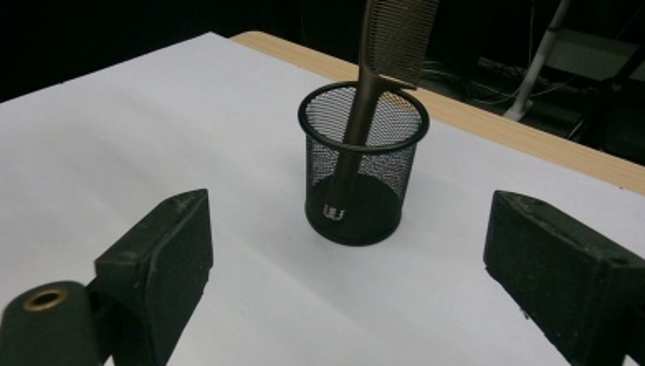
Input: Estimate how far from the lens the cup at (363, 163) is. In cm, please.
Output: 22.8
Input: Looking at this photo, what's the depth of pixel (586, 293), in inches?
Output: 2.6
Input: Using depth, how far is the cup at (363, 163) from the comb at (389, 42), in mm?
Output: 100
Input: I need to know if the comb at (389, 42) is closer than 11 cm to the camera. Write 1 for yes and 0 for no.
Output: 0
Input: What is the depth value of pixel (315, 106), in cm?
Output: 26.7
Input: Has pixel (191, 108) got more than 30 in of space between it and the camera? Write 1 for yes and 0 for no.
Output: 0
